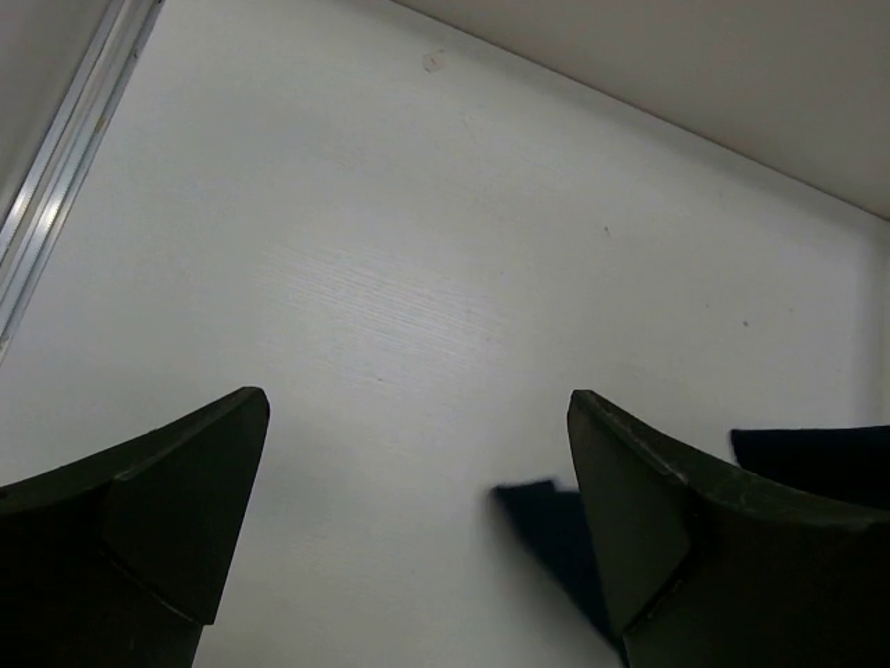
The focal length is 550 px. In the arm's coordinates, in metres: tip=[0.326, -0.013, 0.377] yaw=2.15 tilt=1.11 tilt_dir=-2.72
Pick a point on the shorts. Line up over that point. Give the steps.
Shorts: pixel (549, 529)
Going straight down, the gripper lands at: (312, 437)
Error right in the image ≈ 0.222 m
Error up in the image ≈ -0.086 m
Image right, in the arm's axes = (cos(yaw), sin(yaw)) = (cos(2.15), sin(2.15)) = (-0.547, 0.837)
Image up, in the arm's axes = (-sin(yaw), cos(yaw)) = (-0.837, -0.547)
Move = error right × image right + error up × image up = 0.222 × (-0.547, 0.837) + (-0.086) × (-0.837, -0.547) = (-0.049, 0.233) m
Target = tip + move = (0.326, -0.013) + (-0.049, 0.233) = (0.277, 0.220) m
Distance to move = √((-0.049)² + 0.233²) = 0.238 m
Lined up before moving (within 0.02 m)? 0.238 ≥ 0.02, so no
